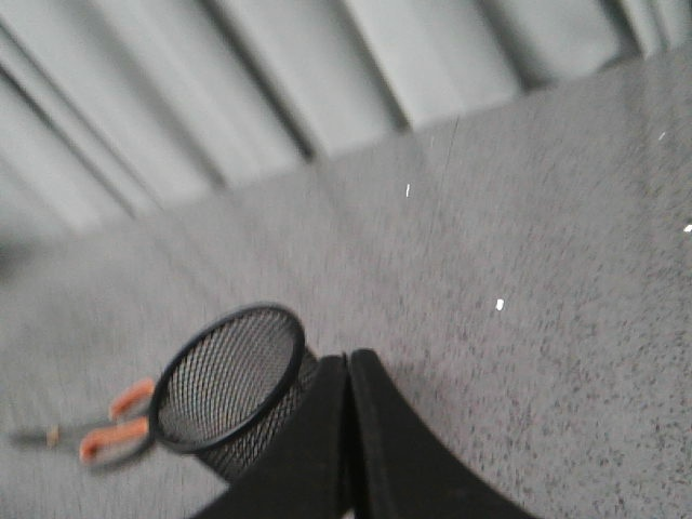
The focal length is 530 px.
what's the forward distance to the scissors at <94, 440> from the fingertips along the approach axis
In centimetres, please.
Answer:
25.3 cm more.
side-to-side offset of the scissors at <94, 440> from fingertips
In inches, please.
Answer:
My estimate is 8.0 in left.
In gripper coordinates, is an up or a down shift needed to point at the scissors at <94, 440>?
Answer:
Move down.
